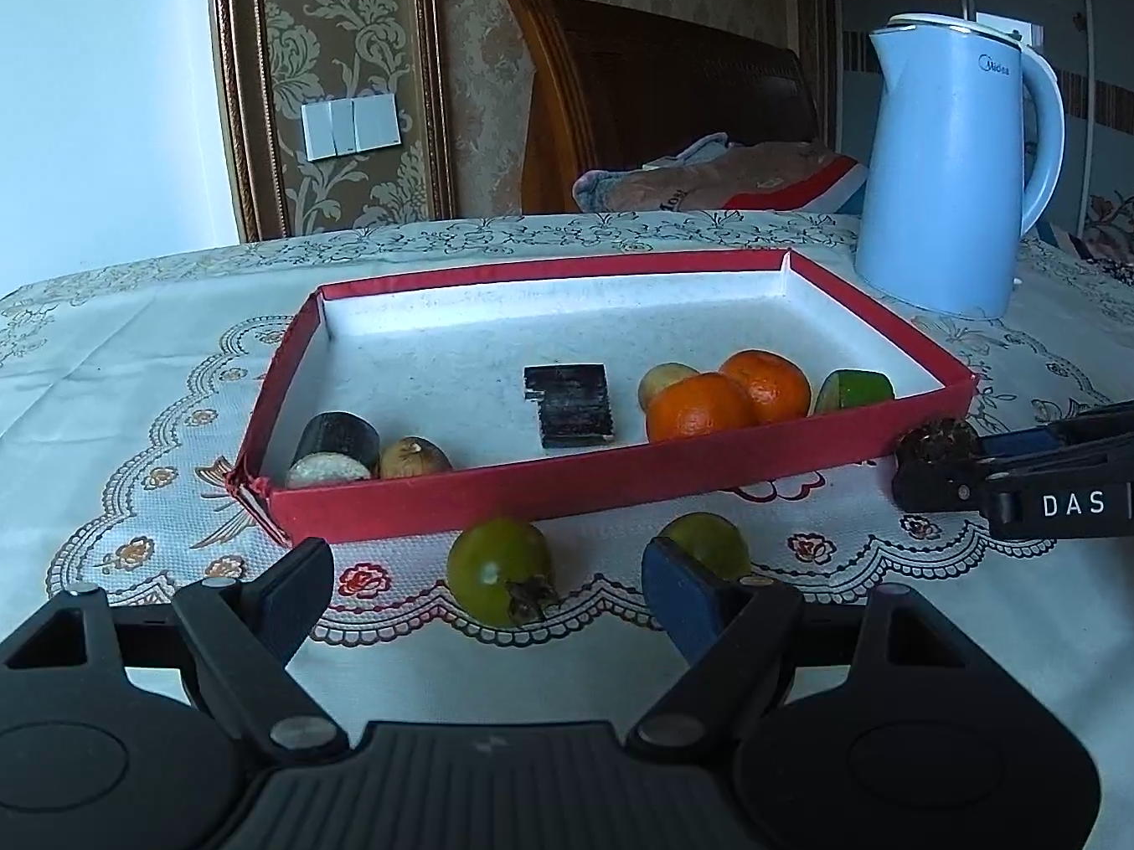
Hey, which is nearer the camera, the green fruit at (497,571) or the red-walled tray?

the green fruit

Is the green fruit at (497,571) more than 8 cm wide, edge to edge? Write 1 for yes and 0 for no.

0

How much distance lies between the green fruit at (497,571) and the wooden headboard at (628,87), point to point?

136.4 cm

